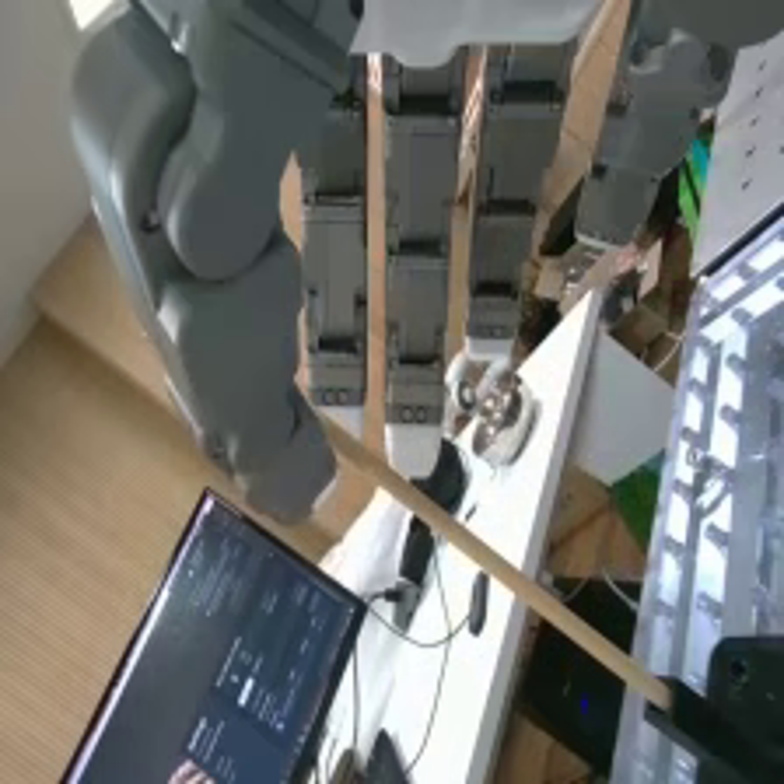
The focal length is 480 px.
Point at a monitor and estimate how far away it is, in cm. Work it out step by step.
Location: (232, 670)
Endpoints: (133, 634), (319, 726)
Apparent span = √((319 − 133)² + (726 − 634)²) = 208 px
Real span ≈ 32.8 cm
Depth = focal length × real span / apparent span = 480 × 32.8 / 208 = 75.7 cm
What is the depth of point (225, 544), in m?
0.834
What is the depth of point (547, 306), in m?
3.023
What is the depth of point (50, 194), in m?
2.244
